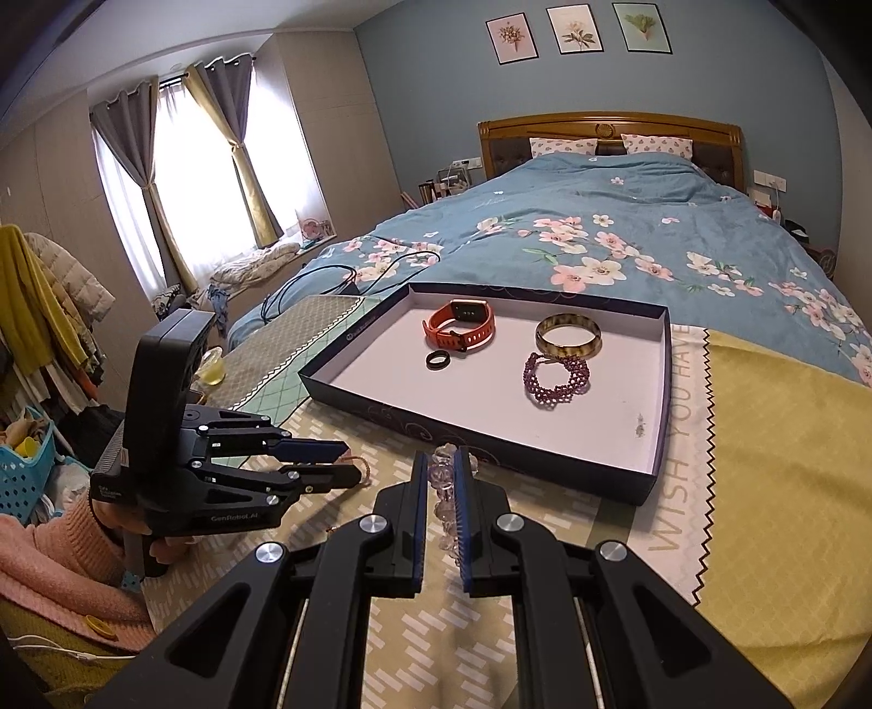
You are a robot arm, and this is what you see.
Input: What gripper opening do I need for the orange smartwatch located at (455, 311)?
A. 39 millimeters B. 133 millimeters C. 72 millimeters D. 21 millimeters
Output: C. 72 millimeters
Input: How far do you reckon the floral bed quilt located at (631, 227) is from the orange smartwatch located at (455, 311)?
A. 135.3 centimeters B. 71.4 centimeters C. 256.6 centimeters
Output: B. 71.4 centimeters
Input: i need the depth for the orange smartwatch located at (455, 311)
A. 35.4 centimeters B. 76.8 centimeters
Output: A. 35.4 centimeters
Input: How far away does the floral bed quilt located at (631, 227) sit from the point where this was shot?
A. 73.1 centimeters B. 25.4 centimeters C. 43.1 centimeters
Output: A. 73.1 centimeters
